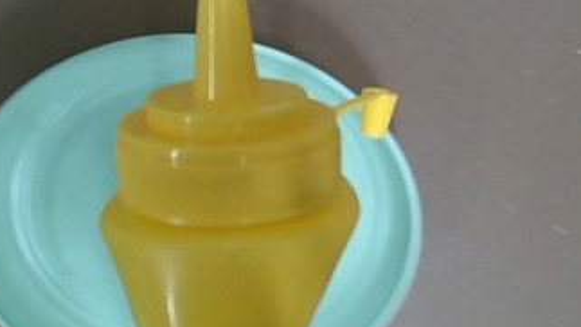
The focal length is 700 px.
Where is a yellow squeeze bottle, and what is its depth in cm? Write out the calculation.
Pixel: (231, 214)
Endpoints: (103, 212), (326, 283)
Apparent span = √((326 − 103)² + (283 − 212)²) = 234 px
Actual span ≈ 3.8 cm
Distance = focal length × actual span ÷ apparent span = 700 × 3.8 ÷ 234 = 11.4 cm
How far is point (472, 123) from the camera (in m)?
0.314
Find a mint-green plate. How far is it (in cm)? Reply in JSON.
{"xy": [35, 185], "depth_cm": 30.3}
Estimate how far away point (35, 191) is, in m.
0.305
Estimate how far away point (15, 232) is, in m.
0.311
